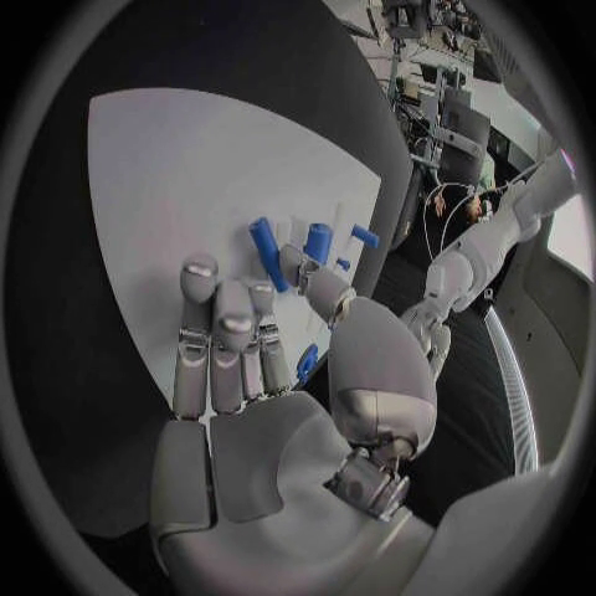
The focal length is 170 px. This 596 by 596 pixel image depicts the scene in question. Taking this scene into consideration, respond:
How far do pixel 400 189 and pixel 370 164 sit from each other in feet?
1.10

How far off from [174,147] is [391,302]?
7.092 feet

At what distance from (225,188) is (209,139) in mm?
28

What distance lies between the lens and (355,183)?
0.21m

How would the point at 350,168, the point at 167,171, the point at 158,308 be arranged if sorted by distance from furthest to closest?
the point at 350,168 > the point at 158,308 > the point at 167,171

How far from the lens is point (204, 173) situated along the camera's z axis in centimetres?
8.2

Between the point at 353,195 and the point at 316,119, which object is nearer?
the point at 316,119

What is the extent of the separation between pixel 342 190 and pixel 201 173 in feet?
0.55

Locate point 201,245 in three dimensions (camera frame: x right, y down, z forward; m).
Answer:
(-0.062, -0.028, 0.102)

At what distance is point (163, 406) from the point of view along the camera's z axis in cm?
12.7

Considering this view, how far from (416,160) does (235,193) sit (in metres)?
1.44

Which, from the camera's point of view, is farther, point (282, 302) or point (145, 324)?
point (282, 302)

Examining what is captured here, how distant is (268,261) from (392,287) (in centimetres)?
230.4

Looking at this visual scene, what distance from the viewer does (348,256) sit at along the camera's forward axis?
0.29 meters

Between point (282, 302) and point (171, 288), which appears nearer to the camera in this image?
point (171, 288)

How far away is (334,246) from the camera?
9.13 inches

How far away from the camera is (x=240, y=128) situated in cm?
8.3

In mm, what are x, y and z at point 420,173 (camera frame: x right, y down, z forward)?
(1106, -871, 1062)

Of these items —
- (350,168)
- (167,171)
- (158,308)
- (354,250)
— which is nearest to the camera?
(167,171)

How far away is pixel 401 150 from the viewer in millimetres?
322

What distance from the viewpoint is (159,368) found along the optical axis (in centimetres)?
11.0

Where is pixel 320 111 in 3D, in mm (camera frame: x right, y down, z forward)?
(25, -139, 118)

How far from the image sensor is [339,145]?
6.24 inches
